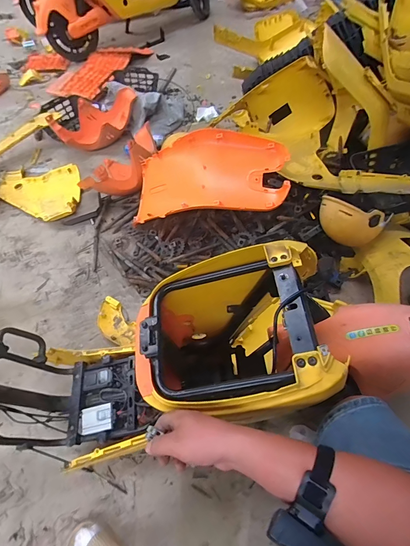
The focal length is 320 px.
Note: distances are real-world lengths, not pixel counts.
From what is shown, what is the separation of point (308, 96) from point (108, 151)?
1061 millimetres

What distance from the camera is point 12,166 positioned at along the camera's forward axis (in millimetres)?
1722

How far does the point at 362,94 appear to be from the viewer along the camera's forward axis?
1120mm

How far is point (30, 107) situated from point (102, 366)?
1.93 meters

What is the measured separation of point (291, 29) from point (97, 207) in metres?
1.54

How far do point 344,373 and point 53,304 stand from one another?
3.597 ft

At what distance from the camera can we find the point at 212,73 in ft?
6.96

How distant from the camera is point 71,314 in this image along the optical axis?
118.8 centimetres

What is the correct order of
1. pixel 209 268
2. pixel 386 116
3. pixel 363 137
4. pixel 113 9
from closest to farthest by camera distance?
pixel 209 268
pixel 386 116
pixel 363 137
pixel 113 9

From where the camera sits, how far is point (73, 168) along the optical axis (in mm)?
1551

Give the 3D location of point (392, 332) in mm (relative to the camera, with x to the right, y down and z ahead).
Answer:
(384, 122, 636)

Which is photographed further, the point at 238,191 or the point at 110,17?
the point at 110,17

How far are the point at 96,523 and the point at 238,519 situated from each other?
1.193 feet

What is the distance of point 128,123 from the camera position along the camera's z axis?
1789 mm

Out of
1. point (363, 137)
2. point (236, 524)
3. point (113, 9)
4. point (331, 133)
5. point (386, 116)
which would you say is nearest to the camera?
point (236, 524)

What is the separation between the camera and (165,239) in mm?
1270

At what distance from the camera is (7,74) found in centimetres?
230.4

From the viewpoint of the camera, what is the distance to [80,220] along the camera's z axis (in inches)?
57.23

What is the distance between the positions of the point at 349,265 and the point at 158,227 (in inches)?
30.21

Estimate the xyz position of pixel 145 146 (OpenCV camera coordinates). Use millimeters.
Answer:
(-283, -608, 1575)

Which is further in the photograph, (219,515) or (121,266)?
(121,266)

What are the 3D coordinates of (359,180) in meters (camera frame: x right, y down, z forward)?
(0.540, -0.320, 1.110)

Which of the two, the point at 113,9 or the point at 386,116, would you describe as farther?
the point at 113,9
